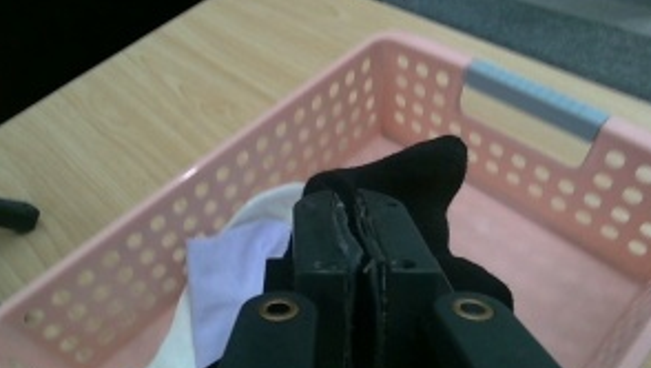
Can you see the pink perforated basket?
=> Yes
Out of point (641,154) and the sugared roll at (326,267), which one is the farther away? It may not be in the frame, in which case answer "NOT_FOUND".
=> NOT_FOUND
